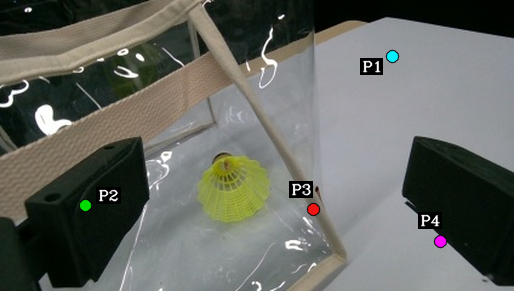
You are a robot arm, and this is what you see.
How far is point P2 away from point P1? roughly 50.9 cm
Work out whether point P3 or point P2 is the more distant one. point P3
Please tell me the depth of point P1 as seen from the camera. roughly 45.4 cm
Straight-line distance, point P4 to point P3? roughly 11.3 cm
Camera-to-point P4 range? roughly 21.0 cm
